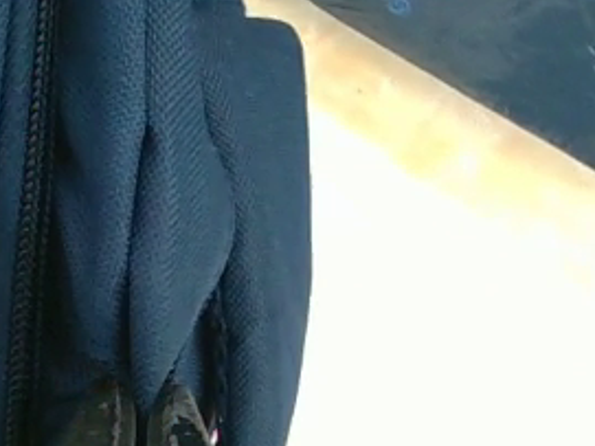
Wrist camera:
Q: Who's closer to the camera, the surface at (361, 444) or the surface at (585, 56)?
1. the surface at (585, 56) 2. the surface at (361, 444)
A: 1
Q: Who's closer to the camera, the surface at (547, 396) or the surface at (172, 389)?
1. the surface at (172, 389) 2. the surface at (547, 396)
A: 1
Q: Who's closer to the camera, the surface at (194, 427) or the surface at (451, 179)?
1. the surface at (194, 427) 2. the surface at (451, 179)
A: 1
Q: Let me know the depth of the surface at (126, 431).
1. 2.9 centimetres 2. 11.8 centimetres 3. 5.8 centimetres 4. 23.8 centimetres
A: 2
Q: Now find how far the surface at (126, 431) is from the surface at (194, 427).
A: 0.9 centimetres
